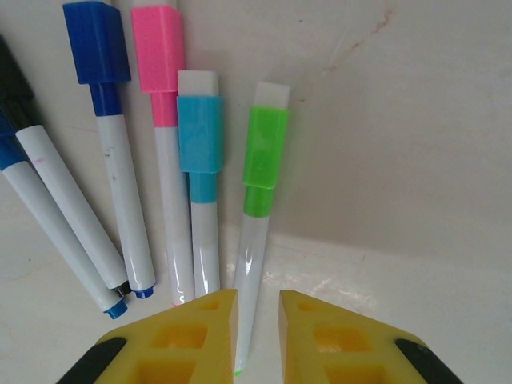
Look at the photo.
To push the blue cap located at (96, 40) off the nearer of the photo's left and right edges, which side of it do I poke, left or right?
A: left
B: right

B

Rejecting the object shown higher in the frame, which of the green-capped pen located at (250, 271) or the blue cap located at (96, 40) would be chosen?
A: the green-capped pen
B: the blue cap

A

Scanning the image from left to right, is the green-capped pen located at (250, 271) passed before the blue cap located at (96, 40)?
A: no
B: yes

A

